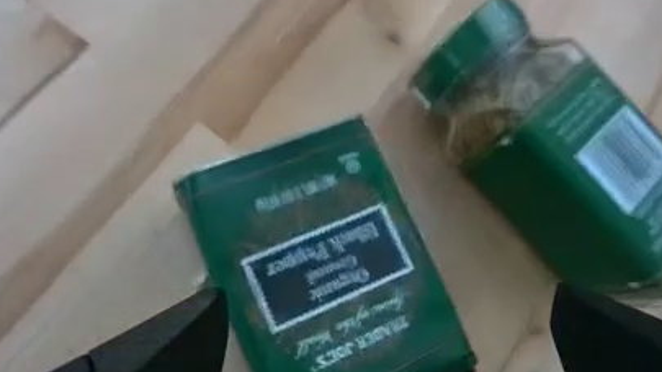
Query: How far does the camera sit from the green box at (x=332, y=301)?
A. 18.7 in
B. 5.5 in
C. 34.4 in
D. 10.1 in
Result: B. 5.5 in
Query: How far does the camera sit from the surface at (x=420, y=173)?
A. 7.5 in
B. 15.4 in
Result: A. 7.5 in
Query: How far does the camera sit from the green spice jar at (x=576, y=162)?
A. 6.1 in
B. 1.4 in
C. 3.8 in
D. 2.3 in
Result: A. 6.1 in
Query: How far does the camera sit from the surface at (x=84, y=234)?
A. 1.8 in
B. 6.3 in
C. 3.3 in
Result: B. 6.3 in
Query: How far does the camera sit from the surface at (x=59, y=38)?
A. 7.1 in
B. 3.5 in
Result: A. 7.1 in
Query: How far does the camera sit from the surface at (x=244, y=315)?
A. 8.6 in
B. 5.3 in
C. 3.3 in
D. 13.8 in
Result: B. 5.3 in
